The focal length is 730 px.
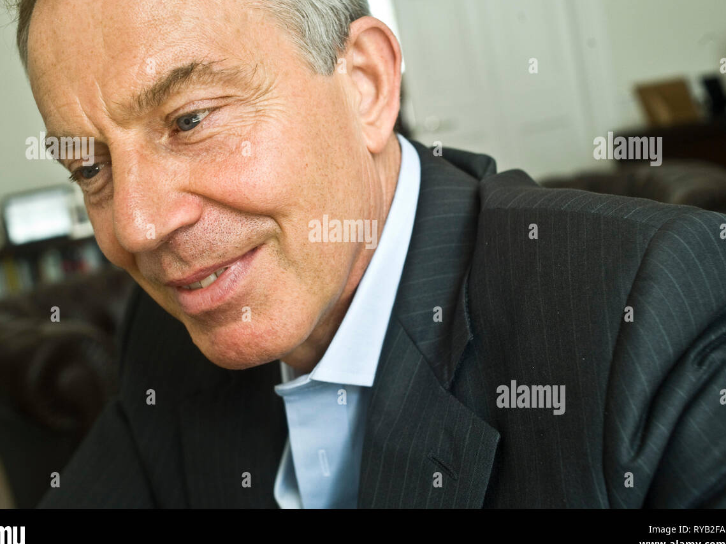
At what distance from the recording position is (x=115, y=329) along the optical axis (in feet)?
10.2

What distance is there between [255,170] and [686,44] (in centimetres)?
490

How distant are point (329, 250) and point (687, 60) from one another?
15.9 feet

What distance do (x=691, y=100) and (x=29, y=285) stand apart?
4055mm

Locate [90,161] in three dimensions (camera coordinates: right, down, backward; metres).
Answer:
(-0.30, -0.12, -0.80)

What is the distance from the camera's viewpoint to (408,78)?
15.0ft

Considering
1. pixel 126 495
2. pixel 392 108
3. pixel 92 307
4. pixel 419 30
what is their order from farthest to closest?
pixel 419 30, pixel 92 307, pixel 126 495, pixel 392 108

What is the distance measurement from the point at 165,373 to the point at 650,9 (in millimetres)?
4706

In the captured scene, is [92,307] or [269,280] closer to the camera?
[269,280]

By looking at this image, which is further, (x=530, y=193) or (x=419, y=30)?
(x=419, y=30)

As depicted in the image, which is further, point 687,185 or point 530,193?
point 687,185

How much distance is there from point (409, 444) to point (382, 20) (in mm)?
524

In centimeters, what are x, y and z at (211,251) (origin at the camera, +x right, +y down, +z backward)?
(-16, -2, -78)

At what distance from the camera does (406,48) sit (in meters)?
4.67

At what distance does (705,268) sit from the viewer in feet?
2.10

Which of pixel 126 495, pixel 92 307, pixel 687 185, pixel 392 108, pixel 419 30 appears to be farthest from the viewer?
pixel 419 30

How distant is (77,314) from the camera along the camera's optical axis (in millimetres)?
3020

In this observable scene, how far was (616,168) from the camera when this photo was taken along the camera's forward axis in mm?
2680

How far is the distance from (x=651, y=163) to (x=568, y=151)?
2576mm

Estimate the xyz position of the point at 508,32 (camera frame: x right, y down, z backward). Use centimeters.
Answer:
(96, -159, -485)

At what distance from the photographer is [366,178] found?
2.94 feet

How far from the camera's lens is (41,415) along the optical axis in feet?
6.66

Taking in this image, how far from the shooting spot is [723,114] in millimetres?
3952
